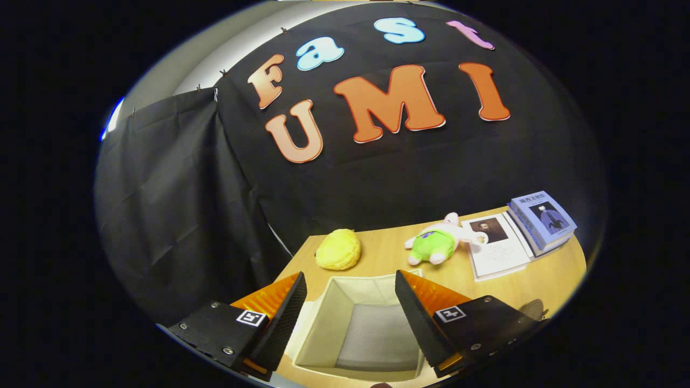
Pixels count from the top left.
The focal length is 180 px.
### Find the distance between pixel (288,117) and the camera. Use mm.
697mm

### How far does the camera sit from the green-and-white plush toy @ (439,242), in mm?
389mm

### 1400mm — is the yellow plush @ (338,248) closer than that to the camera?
Yes

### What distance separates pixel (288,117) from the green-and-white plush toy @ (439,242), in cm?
82.0cm

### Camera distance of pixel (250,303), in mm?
81mm

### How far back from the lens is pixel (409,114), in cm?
55.4cm

